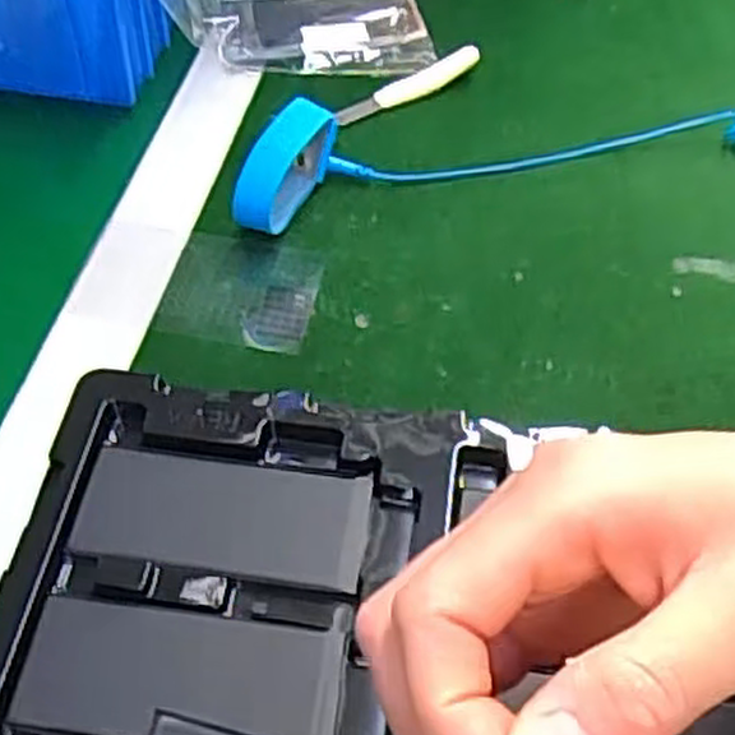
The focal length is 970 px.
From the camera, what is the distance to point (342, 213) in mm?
463

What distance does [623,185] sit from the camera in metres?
0.48

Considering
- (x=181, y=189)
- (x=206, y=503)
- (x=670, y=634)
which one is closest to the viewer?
(x=670, y=634)

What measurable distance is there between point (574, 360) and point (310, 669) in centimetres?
18.4

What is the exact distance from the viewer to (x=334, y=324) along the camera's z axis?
16.76 inches

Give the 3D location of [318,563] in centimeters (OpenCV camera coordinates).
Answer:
(-1.7, 6.5, 32.2)

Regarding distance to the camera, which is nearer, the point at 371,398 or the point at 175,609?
the point at 175,609

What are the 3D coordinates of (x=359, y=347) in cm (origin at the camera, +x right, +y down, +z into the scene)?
(-0.4, -0.8, 41.9)

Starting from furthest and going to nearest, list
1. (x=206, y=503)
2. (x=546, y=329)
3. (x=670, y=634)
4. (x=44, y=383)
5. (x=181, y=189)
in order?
(x=181, y=189) → (x=546, y=329) → (x=44, y=383) → (x=206, y=503) → (x=670, y=634)

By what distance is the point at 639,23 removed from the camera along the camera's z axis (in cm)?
56.2

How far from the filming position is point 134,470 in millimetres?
339

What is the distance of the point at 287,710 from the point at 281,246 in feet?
0.74

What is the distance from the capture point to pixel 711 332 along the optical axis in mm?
428

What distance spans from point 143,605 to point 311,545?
0.06 m

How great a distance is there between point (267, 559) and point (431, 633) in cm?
13.9

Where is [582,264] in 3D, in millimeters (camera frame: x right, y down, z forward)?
(97, -46, 450)

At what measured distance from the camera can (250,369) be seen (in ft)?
1.34

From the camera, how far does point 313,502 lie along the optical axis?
0.34 meters

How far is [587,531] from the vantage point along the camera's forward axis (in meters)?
0.20

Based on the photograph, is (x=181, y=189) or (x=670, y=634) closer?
(x=670, y=634)

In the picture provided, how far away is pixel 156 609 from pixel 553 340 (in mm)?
207

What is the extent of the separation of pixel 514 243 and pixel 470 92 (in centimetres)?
11.2

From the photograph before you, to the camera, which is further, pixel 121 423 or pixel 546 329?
pixel 546 329
